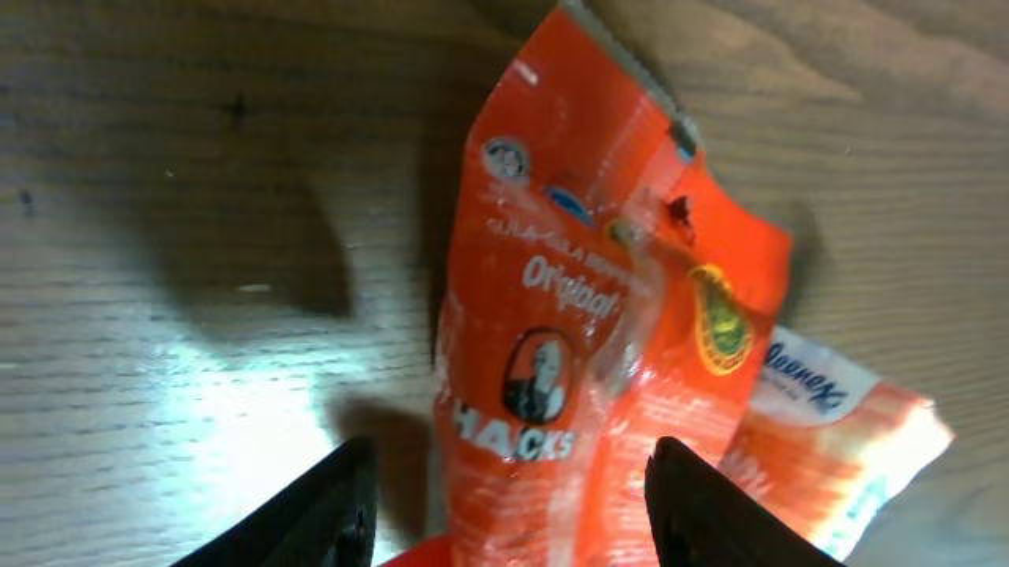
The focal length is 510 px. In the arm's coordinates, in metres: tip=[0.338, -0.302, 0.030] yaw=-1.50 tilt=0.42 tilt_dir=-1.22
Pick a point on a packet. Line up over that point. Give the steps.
Packet: pixel (569, 315)
Going straight down, the gripper lands at: (503, 465)
Error right in the picture ≈ 0.014 m
Error up in the picture ≈ 0.027 m
Picture right, in the arm's axes = (cos(yaw), sin(yaw)) = (cos(-1.50), sin(-1.50)) = (0.071, -0.997)
Picture up, in the arm's axes = (-sin(yaw), cos(yaw)) = (0.997, 0.071)
Move = error right × picture right + error up × picture up = 0.014 × (0.071, -0.997) + 0.027 × (0.997, 0.071) = (0.028, -0.012) m
Goal = tip + move = (0.338, -0.302) + (0.028, -0.012) = (0.366, -0.314) m
Length of the move = √(0.028² + (-0.012)²) = 0.030 m
Lined up to begin with (within 0.02 m)? 0.030 ≥ 0.02, so no
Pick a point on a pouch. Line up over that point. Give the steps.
Pouch: pixel (842, 418)
Going straight down, the gripper lands at: (503, 465)
Error right in the picture ≈ 0.087 m
Error up in the picture ≈ -0.007 m (measured parallel to the ground, though from here the point appears above the landing spot)
Picture right, in the arm's axes = (cos(yaw), sin(yaw)) = (cos(-1.50), sin(-1.50)) = (0.071, -0.997)
Picture up, in the arm's axes = (-sin(yaw), cos(yaw)) = (0.997, 0.071)
Move = error right × picture right + error up × picture up = 0.087 × (0.071, -0.997) + (-0.007) × (0.997, 0.071) = (-0.001, -0.087) m
Goal = tip + move = (0.338, -0.302) + (-0.001, -0.087) = (0.337, -0.389) m
Length of the move = √((-0.001)² + (-0.087)²) = 0.087 m
Lined up to begin with (within 0.02 m)? 0.087 ≥ 0.02, so no
